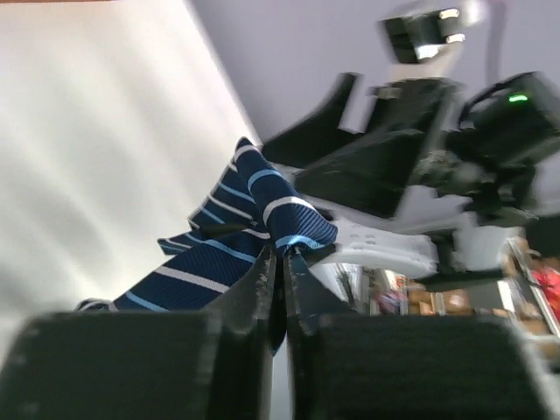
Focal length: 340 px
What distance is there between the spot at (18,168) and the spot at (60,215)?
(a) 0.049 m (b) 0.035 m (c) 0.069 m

a

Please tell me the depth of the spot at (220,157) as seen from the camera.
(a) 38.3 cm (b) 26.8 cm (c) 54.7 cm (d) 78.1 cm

c

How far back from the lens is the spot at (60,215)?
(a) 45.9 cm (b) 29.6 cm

b

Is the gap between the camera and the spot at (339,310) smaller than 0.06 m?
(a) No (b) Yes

a

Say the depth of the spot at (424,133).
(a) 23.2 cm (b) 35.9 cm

a

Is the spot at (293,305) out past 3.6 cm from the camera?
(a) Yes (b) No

a

